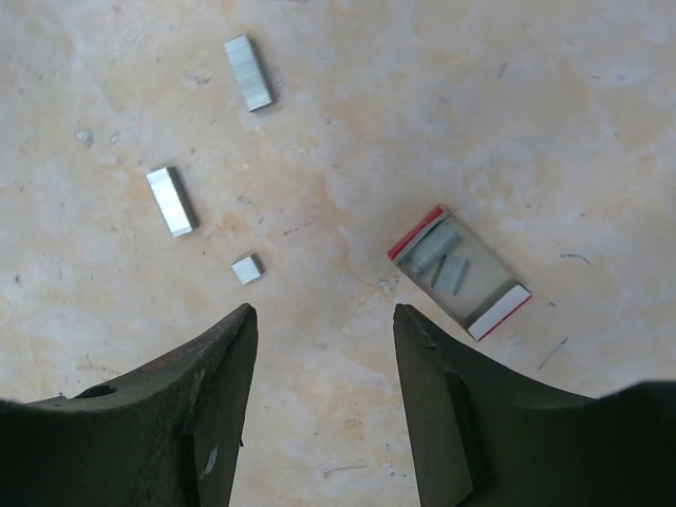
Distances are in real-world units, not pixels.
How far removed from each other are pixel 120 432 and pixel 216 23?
19.4 centimetres

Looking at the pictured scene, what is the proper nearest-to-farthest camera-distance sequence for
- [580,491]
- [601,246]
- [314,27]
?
1. [580,491]
2. [314,27]
3. [601,246]

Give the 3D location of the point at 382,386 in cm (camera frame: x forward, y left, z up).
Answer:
(23.8, -2.6, -7.4)

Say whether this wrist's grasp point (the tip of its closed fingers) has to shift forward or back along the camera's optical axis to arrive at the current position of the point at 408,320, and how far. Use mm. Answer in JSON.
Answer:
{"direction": "back", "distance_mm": 24}

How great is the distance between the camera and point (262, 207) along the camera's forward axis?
0.213 meters

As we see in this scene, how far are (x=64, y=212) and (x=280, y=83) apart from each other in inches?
5.21

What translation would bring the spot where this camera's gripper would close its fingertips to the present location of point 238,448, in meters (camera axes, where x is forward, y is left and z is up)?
(-0.028, 0.026, -0.036)

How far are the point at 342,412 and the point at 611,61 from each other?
8.96 inches

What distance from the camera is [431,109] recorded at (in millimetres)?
199

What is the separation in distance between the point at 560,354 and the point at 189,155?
0.744ft

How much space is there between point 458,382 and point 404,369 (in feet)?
0.170

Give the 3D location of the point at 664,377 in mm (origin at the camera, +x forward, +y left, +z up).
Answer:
(233, -186, -69)

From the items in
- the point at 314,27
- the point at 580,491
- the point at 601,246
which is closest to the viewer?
the point at 580,491

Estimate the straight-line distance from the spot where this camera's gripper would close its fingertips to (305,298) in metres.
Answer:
0.077

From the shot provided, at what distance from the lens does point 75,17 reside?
0.192 metres

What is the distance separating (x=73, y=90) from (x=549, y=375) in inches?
11.55

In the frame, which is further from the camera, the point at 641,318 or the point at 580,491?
the point at 641,318

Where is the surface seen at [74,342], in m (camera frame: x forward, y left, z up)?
(0.236, 0.151, -0.049)

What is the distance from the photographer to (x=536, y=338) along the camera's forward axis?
8.99 inches

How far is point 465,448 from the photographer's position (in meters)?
0.073

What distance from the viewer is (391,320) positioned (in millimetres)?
228

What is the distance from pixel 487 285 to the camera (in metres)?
0.221

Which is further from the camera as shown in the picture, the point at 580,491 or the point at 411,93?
the point at 411,93

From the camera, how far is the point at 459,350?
0.326 ft

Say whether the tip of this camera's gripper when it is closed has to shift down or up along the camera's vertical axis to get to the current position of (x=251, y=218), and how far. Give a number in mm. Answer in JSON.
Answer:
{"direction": "up", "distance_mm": 40}

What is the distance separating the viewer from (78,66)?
0.649ft

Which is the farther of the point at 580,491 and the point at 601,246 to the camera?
the point at 601,246
